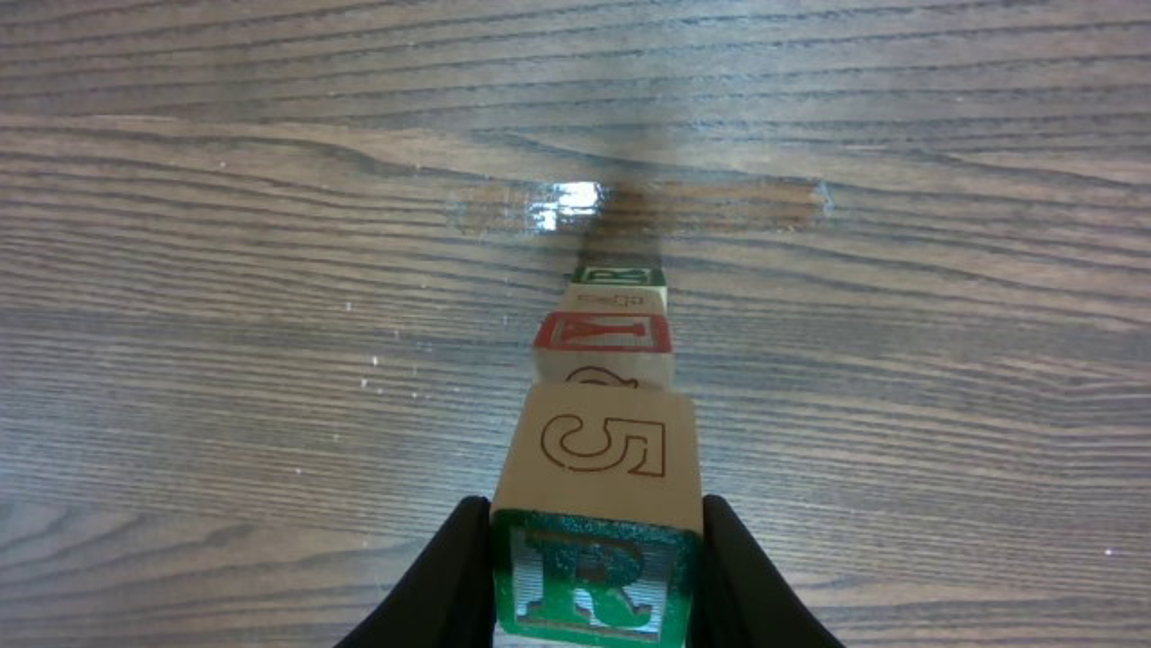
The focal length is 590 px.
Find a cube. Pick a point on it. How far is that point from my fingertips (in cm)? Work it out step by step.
Where the fingertips would meet: at (572, 533), depth ≈ 9.5 cm
Cube: at (597, 504), depth ≈ 8.2 cm
Forward = object depth − fingertip depth = 8.2 − 9.5 = -1.3 cm
Right of the fingertips ≈ 0.4 cm
Down from the fingertips ≈ -0.9 cm
Total distance = √(forward² + right² + down²) = √((-1.3)² + 0.4² + (-0.9)²) = 1.6 cm
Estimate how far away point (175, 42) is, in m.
0.195
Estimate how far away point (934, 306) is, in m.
0.201
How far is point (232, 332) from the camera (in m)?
0.224
